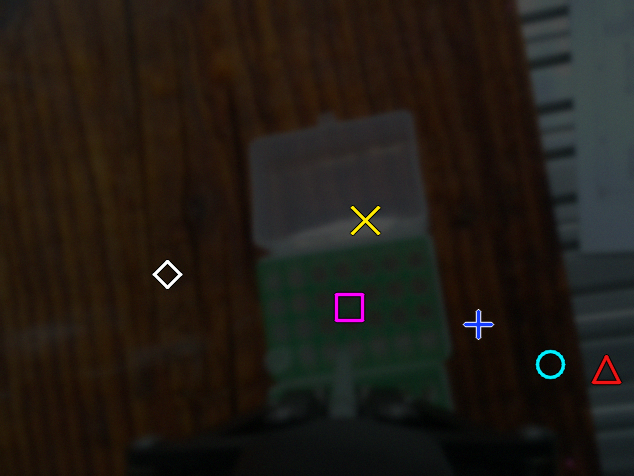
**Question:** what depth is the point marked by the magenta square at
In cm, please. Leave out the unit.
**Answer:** 40.8

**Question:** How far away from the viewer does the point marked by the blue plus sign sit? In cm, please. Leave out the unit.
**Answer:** 52.0

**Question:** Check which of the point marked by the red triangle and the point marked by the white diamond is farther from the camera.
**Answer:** point marked by the white diamond

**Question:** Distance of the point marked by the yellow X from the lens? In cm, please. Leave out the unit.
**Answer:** 53.5

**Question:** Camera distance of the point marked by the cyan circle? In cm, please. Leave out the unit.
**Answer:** 50.8

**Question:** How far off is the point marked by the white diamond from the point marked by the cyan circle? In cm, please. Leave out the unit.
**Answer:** 36.0

